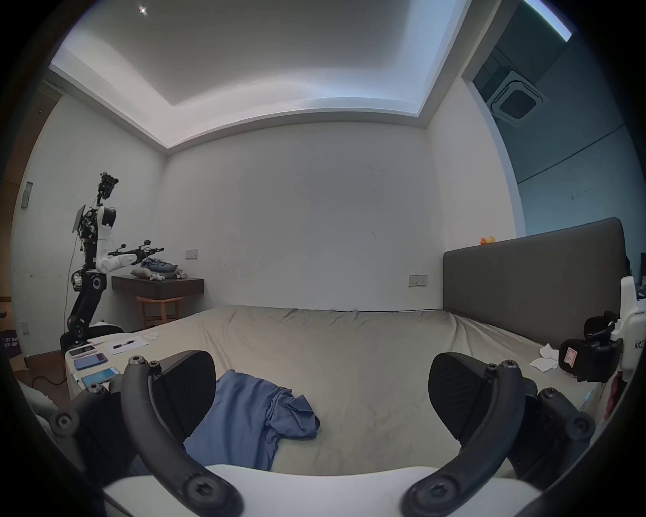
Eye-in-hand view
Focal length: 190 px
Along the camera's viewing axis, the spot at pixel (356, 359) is 0.69 meters out.
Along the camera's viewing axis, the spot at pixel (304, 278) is 1.60 meters out.
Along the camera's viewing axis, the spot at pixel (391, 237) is 1.56 meters out.
